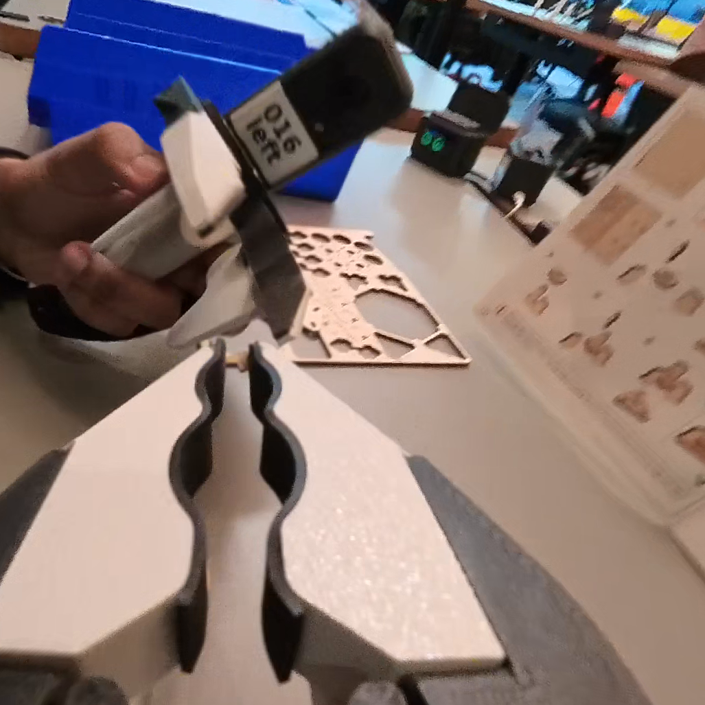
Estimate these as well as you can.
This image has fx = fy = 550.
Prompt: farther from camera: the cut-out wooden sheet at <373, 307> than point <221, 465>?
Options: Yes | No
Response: Yes

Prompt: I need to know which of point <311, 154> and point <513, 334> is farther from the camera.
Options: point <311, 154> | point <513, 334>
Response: point <513, 334>

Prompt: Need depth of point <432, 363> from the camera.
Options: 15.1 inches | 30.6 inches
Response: 15.1 inches

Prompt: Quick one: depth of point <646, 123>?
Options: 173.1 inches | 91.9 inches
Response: 91.9 inches

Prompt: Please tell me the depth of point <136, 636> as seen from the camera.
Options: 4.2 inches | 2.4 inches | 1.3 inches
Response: 2.4 inches

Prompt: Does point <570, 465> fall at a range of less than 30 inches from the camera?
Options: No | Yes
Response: Yes

